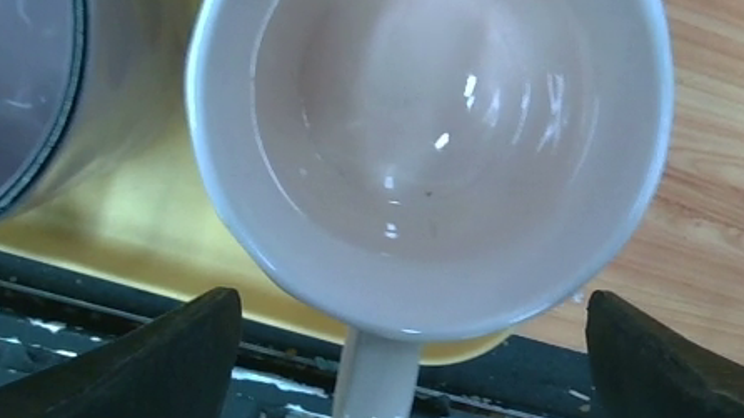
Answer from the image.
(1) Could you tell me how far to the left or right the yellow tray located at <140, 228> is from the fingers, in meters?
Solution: 0.087 meters to the left
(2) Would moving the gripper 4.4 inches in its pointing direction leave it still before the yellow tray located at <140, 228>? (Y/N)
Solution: N
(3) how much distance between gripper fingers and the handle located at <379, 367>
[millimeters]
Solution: about 18 millimeters
